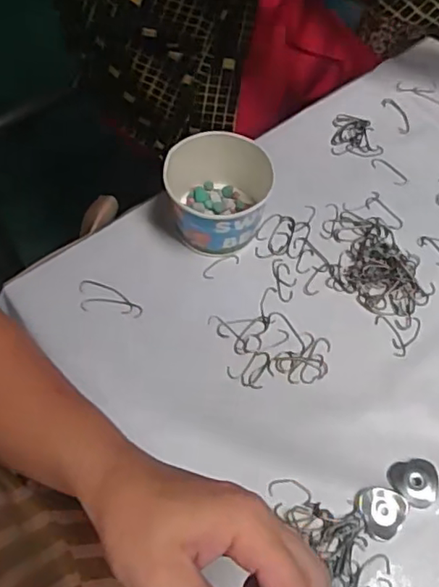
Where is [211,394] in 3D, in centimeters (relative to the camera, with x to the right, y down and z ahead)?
(-0.7, 8.2, 47.6)

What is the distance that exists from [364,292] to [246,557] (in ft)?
1.008

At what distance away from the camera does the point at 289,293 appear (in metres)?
0.524

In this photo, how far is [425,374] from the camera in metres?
0.487

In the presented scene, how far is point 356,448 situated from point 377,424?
26 mm

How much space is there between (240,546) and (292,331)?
0.852 ft

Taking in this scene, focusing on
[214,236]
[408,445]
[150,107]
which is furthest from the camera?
[150,107]

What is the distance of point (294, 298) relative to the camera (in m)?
0.523

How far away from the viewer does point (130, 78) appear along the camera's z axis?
73.3cm

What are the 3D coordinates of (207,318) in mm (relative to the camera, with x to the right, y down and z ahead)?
(-10, 22, 511)

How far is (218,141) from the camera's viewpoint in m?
0.512

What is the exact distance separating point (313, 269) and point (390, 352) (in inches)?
4.03

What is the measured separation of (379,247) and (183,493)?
34.5 centimetres

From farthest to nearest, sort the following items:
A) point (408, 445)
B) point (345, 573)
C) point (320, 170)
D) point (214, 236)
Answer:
1. point (320, 170)
2. point (214, 236)
3. point (408, 445)
4. point (345, 573)

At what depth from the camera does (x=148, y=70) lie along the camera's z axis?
0.715m

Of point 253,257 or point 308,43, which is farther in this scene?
point 308,43

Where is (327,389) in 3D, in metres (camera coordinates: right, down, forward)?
(0.090, 0.079, 0.482)

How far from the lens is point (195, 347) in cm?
49.8

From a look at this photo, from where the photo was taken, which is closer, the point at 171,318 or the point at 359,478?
the point at 359,478

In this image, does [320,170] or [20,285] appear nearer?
[20,285]

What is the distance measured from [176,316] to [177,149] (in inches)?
5.74

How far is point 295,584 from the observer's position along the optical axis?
0.877 ft

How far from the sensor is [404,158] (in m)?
0.604
